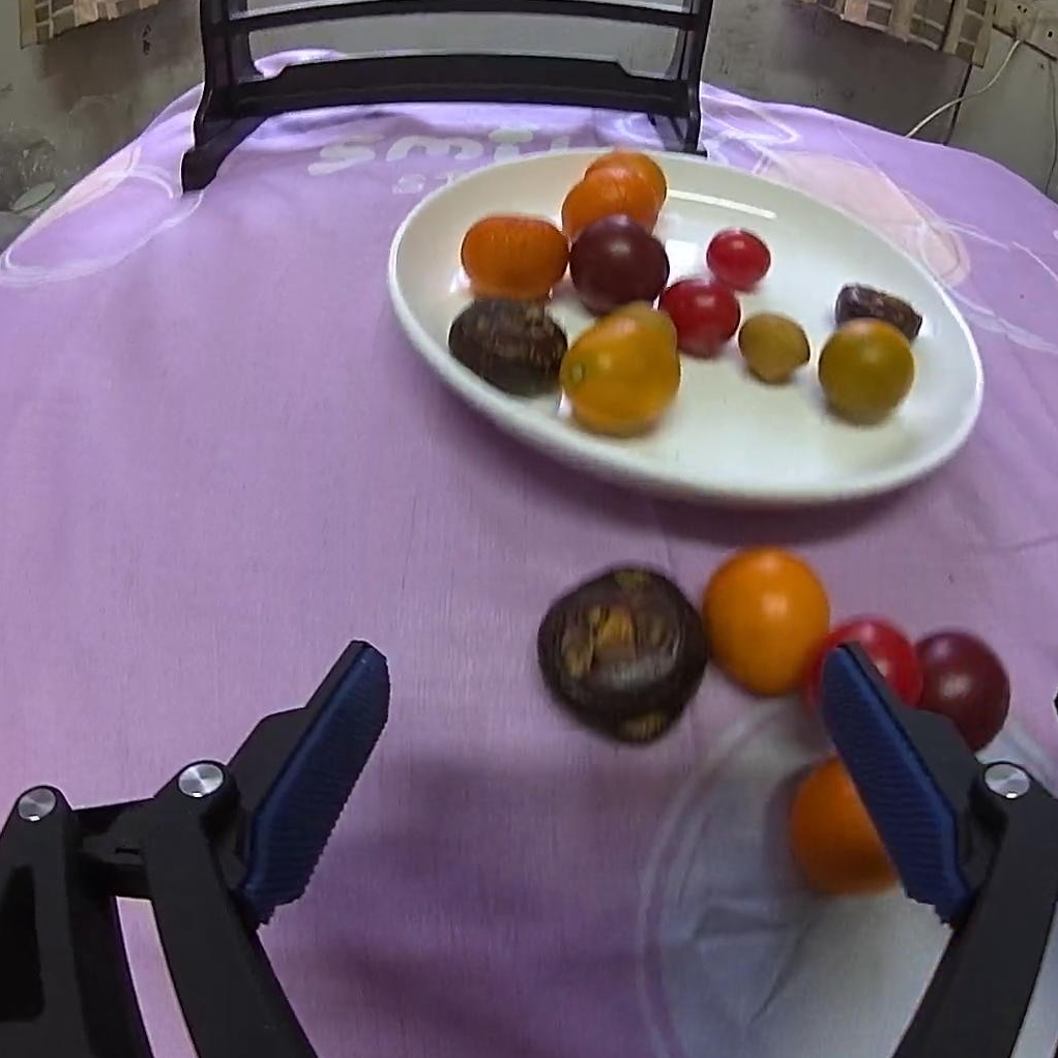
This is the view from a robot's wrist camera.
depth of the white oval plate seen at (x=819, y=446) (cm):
23
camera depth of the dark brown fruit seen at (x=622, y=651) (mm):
151
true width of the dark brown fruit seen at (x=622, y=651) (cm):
4
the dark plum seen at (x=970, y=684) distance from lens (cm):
14
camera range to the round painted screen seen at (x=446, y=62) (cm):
37
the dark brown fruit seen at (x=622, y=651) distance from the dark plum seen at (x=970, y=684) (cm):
9
